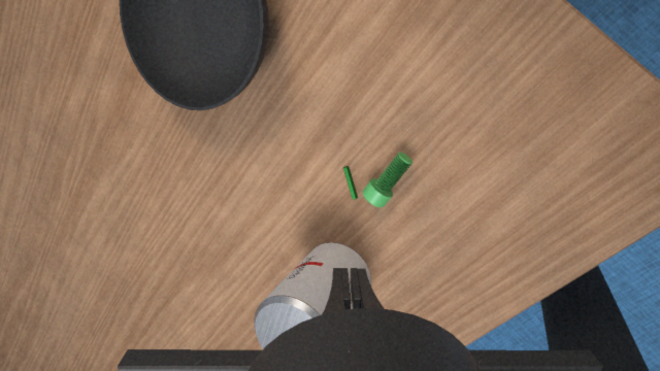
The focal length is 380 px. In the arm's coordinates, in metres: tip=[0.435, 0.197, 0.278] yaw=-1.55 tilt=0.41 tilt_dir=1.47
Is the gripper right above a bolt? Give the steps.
Bolt: at (390, 177)
Going straight down, the gripper lands at: (435, 150)
Offset right in the picture ≈ -0.033 m
Offset up in the picture ≈ -0.023 m
Picture right, in the arm's axes = (cos(yaw), sin(yaw)) = (cos(-1.55), sin(-1.55)) = (0.021, -1.000)
Picture up, in the arm's axes = (-sin(yaw), cos(yaw)) = (1.000, 0.021)
Move = offset right × picture right + offset up × picture up = -0.033 × (0.021, -1.000) + (-0.023) × (1.000, 0.021) = (-0.024, 0.033) m
Target = tip + move = (0.435, 0.197) + (-0.024, 0.033) = (0.411, 0.230) m
Distance to move = √((-0.024)² + 0.033²) = 0.041 m
Lined up (within 0.02 m)? 0.041 ≥ 0.02, so no
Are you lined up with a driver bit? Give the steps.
Driver bit: at (350, 182)
Going straight down, the gripper lands at: (435, 150)
Offset right in the picture ≈ -0.075 m
Offset up in the picture ≈ -0.037 m
Picture right, in the arm's axes = (cos(yaw), sin(yaw)) = (cos(-1.55), sin(-1.55)) = (0.021, -1.000)
Picture up, in the arm's axes = (-sin(yaw), cos(yaw)) = (1.000, 0.021)
Move = offset right × picture right + offset up × picture up = -0.075 × (0.021, -1.000) + (-0.037) × (1.000, 0.021) = (-0.039, 0.074) m
Target = tip + move = (0.435, 0.197) + (-0.039, 0.074) = (0.396, 0.271) m
Distance to move = √((-0.039)² + 0.074²) = 0.084 m
Lined up (within 0.02 m)? 0.084 ≥ 0.02, so no
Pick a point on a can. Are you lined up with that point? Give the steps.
Can: at (304, 291)
Going straight down, the gripper lands at: (435, 150)
Offset right in the picture ≈ -0.080 m
Offset up in the picture ≈ -0.105 m
Picture right, in the arm's axes = (cos(yaw), sin(yaw)) = (cos(-1.55), sin(-1.55)) = (0.021, -1.000)
Picture up, in the arm's axes = (-sin(yaw), cos(yaw)) = (1.000, 0.021)
Move = offset right × picture right + offset up × picture up = -0.080 × (0.021, -1.000) + (-0.105) × (1.000, 0.021) = (-0.107, 0.078) m
Target = tip + move = (0.435, 0.197) + (-0.107, 0.078) = (0.328, 0.275) m
Distance to move = √((-0.107)² + 0.078²) = 0.132 m
Lined up (within 0.02 m)? 0.132 ≥ 0.02, so no
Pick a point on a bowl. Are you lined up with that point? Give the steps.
Bowl: at (196, 46)
Going straight down, the gripper lands at: (435, 150)
Offset right in the picture ≈ -0.245 m
Offset up in the picture ≈ 0.084 m
Picture right, in the arm's axes = (cos(yaw), sin(yaw)) = (cos(-1.55), sin(-1.55)) = (0.021, -1.000)
Picture up, in the arm's axes = (-sin(yaw), cos(yaw)) = (1.000, 0.021)
Move = offset right × picture right + offset up × picture up = -0.245 × (0.021, -1.000) + 0.084 × (1.000, 0.021) = (0.079, 0.247) m
Target = tip + move = (0.435, 0.197) + (0.079, 0.247) = (0.514, 0.444) m
Distance to move = √(0.079² + 0.247²) = 0.259 m
Lined up (within 0.02 m)? 0.259 ≥ 0.02, so no
